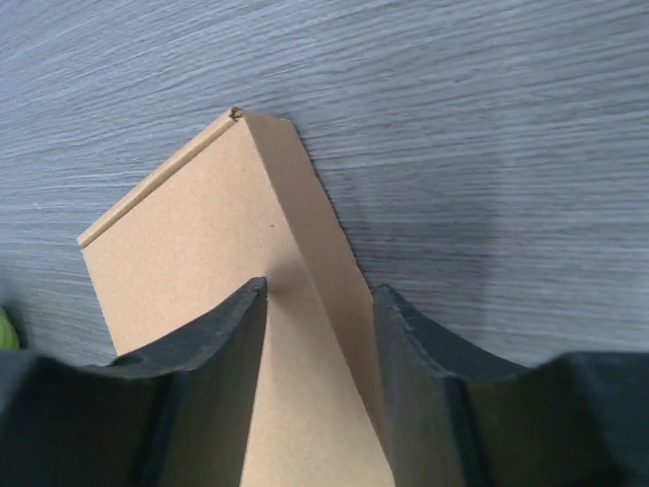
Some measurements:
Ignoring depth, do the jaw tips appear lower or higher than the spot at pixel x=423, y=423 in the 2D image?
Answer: higher
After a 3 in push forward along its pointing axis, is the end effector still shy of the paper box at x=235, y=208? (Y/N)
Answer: N
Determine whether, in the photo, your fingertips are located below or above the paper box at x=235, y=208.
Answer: below
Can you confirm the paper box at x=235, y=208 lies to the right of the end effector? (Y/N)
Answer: N
